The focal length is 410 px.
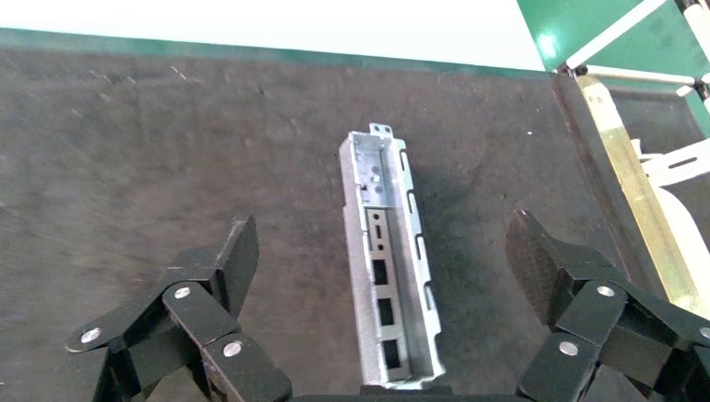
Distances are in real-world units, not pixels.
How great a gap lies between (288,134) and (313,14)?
174 mm

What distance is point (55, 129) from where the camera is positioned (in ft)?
0.596

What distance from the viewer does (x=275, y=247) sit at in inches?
7.85

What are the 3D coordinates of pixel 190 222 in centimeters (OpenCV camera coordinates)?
(-7.6, 1.0, 18.8)

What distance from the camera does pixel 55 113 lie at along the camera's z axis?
0.184 metres

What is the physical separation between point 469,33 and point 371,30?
0.161 m

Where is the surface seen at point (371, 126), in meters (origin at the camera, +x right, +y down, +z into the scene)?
(0.009, -0.041, 0.224)

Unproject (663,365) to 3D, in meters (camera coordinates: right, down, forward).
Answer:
(0.074, 0.040, 0.096)

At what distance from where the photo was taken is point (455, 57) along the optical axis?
445mm

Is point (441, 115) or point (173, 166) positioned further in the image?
point (441, 115)

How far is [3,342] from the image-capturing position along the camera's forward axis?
0.482ft

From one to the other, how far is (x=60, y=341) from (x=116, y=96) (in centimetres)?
11.4

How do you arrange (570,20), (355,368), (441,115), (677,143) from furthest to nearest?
(570,20), (677,143), (441,115), (355,368)

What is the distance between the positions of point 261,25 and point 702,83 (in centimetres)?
179.9

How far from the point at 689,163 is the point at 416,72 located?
13.80 inches

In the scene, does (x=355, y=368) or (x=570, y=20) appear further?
(x=570, y=20)

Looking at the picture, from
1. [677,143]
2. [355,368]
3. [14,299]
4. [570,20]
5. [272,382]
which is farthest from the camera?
[570,20]

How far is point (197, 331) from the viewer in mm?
91

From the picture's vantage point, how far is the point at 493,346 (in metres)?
0.228

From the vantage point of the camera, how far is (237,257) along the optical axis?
135 millimetres

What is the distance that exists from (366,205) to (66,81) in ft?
0.512

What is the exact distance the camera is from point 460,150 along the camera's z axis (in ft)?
0.910
